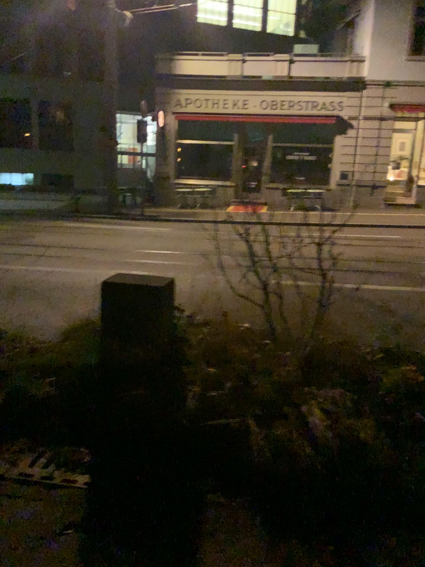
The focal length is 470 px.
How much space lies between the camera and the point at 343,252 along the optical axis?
315 centimetres

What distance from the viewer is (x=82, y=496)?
2.12 m

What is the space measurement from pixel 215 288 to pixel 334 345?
842mm

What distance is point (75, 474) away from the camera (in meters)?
2.27

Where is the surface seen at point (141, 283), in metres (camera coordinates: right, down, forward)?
(-0.44, 0.04, 2.95)

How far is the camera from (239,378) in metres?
2.78

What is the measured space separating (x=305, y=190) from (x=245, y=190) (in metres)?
0.38

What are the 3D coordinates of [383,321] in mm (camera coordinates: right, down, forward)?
(1086, 278, 2973)

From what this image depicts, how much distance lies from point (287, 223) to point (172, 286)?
85 cm

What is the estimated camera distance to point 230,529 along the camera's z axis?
1.98 m

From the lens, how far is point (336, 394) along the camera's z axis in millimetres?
2574

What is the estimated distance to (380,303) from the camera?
2.99 m

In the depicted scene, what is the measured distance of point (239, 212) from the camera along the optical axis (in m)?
2.64

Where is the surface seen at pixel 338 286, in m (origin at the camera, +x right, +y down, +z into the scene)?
(0.80, 0.05, 2.97)

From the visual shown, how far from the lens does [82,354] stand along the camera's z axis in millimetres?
2996
